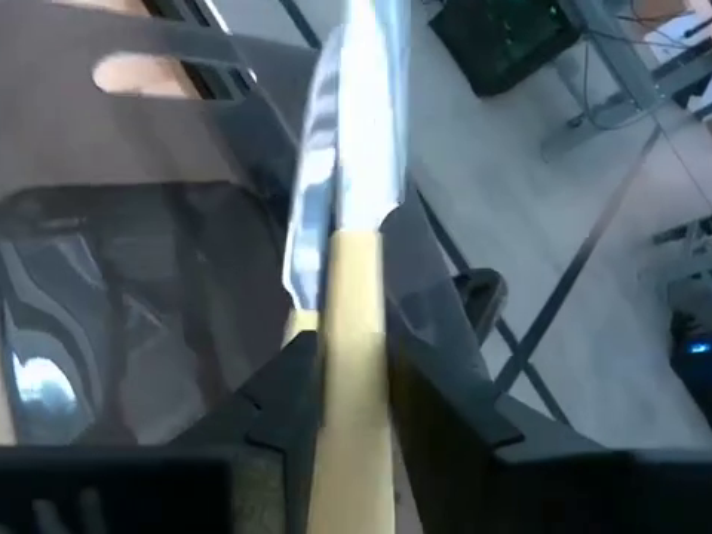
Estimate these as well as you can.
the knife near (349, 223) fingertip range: 2.9 centimeters.
